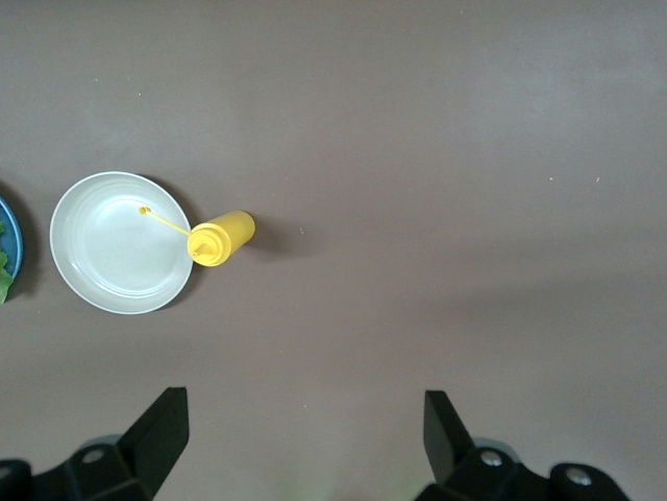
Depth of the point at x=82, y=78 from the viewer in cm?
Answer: 53.3cm
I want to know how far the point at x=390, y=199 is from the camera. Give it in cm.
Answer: 55.9cm
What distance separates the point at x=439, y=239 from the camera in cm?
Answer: 57.0cm
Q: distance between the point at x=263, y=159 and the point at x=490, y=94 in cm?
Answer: 31.6cm
